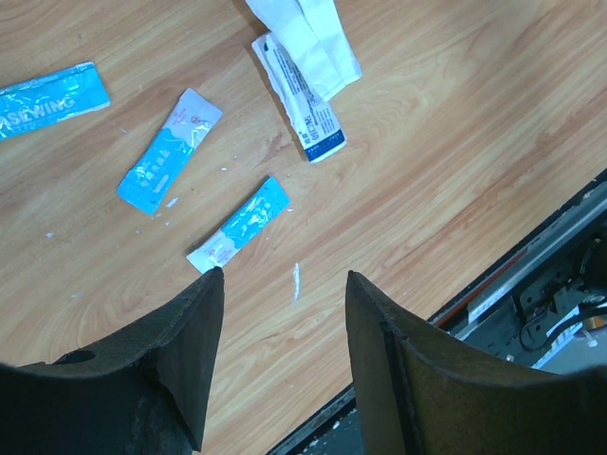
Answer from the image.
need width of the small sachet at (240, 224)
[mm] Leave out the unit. 20
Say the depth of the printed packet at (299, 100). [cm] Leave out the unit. 25.5
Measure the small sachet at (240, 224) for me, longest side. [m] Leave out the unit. 0.077
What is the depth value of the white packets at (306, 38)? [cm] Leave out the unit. 24.3
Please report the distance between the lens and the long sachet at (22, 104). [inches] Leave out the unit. 8.2
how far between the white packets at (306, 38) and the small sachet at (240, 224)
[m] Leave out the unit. 0.120
